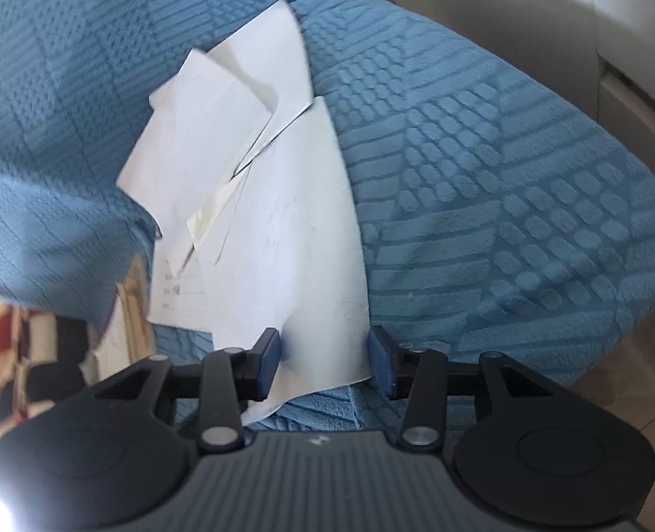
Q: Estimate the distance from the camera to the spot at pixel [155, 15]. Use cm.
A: Looks like 23.1 cm.
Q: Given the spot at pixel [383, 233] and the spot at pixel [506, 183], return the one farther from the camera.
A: Looks like the spot at pixel [383, 233].
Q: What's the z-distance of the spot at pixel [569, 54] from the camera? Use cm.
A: About 19.7 cm from the camera.
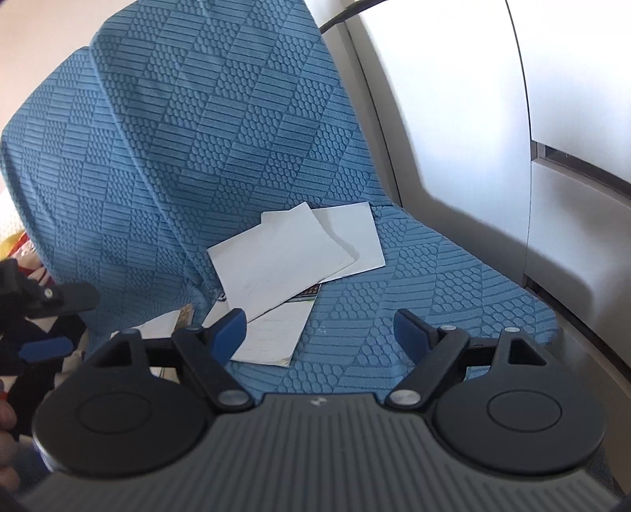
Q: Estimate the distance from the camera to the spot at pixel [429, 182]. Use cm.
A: Looks like 51.3 cm.
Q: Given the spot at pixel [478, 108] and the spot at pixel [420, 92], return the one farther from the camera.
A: Looks like the spot at pixel [420, 92].
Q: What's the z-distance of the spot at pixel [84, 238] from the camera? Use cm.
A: About 42.5 cm from the camera.
